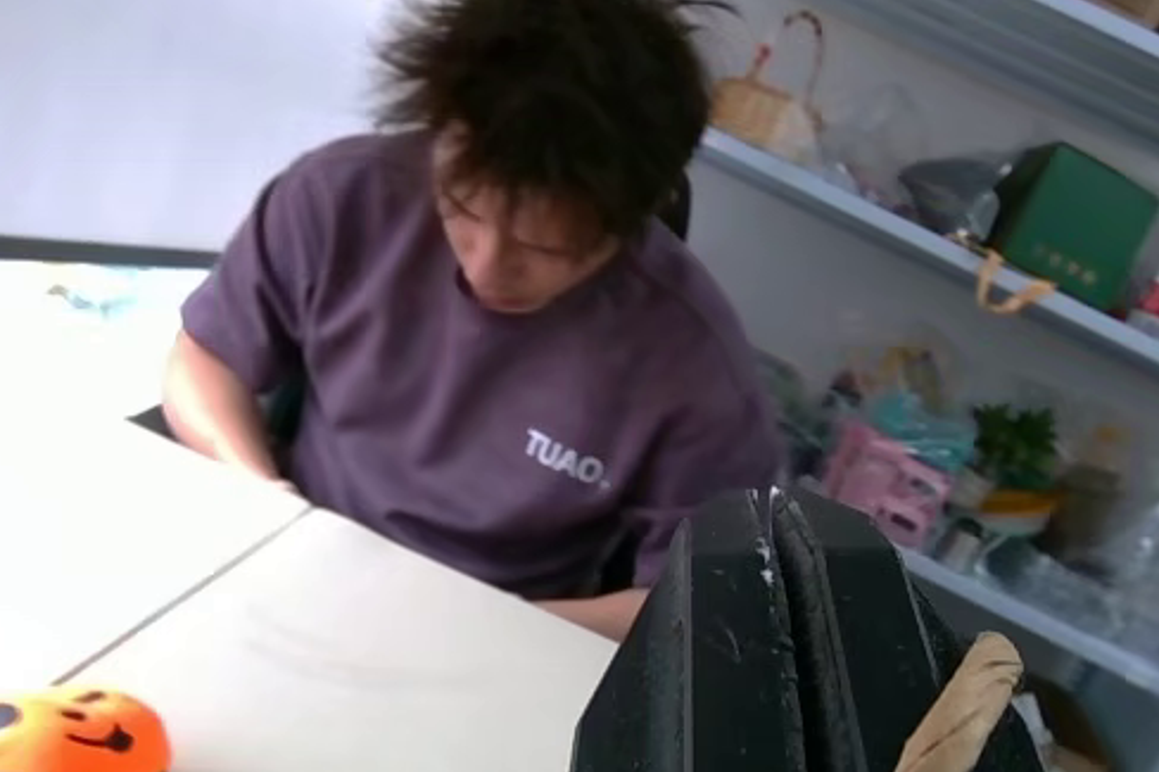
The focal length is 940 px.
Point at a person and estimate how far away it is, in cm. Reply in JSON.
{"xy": [495, 369], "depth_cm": 84.6}
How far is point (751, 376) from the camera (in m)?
0.875
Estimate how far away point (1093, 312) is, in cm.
142.7
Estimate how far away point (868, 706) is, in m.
0.062
